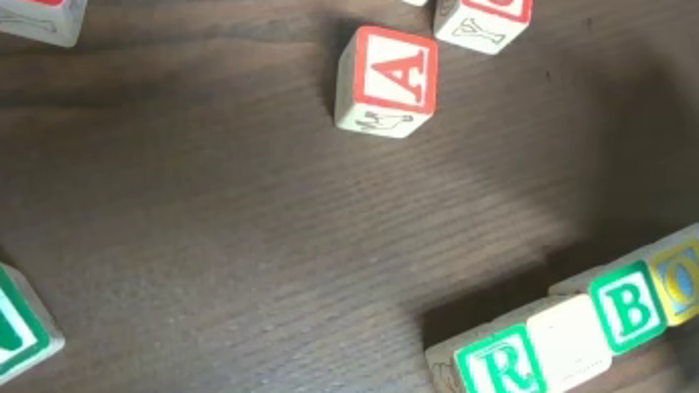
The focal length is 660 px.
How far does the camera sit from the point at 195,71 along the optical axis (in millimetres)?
250

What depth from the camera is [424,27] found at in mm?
277

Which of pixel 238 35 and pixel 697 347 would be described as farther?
pixel 697 347

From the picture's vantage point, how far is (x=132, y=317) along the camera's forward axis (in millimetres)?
228

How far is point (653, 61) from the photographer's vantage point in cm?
30.5

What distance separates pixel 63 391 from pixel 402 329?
4.47 inches

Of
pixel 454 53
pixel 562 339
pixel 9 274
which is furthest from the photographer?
pixel 454 53

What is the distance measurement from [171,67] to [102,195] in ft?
0.168

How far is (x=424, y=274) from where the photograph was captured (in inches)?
10.06

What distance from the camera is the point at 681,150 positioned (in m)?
0.299

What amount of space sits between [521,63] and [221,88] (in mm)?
128

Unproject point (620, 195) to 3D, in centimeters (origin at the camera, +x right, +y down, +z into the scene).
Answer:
(12.3, -0.1, 28.6)

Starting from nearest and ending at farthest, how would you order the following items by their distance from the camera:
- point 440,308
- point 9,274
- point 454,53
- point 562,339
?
1. point 9,274
2. point 562,339
3. point 440,308
4. point 454,53

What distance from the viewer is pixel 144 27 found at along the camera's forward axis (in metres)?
0.249

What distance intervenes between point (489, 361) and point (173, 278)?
0.112 m

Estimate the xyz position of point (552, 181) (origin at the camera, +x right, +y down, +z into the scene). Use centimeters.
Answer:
(8.8, -0.7, 27.8)

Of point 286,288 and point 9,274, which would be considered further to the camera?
point 286,288

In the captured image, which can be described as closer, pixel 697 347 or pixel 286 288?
pixel 286 288

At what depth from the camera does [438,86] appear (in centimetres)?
27.4

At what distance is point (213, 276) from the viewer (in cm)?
23.7

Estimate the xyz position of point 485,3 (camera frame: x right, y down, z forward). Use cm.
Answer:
(5.3, -7.4, 25.1)

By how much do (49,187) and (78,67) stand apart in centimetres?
4.2

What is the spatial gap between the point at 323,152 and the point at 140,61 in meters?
0.070
